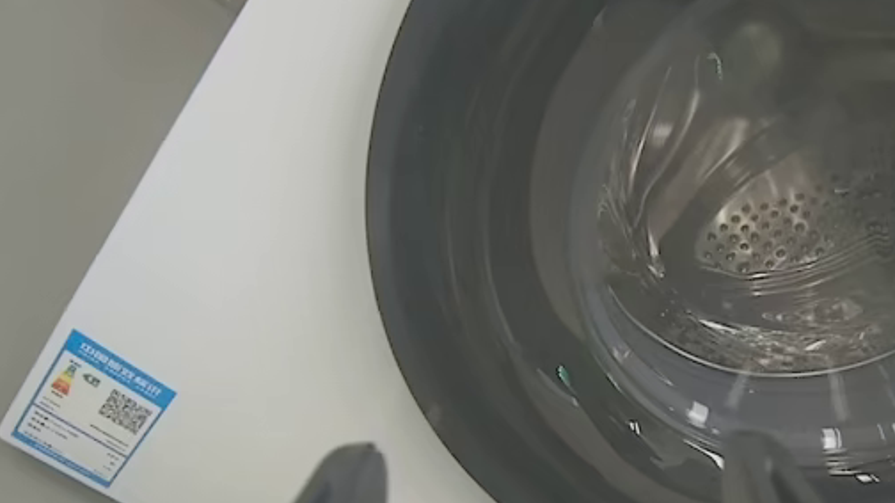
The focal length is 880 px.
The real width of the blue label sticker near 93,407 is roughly 67 mm.
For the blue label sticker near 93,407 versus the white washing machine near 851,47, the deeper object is the blue label sticker.
